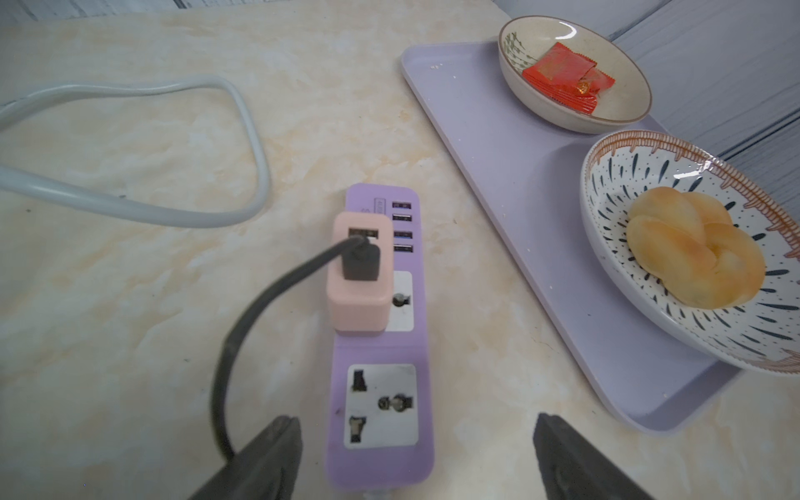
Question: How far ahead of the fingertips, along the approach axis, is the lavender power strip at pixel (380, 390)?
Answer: 3.3 cm

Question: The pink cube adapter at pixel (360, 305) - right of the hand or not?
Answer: No

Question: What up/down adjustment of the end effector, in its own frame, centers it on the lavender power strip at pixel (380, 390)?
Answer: 2.9 cm down

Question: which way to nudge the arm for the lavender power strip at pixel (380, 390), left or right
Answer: Left

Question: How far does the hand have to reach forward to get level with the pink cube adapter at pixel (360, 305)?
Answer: 3.5 cm

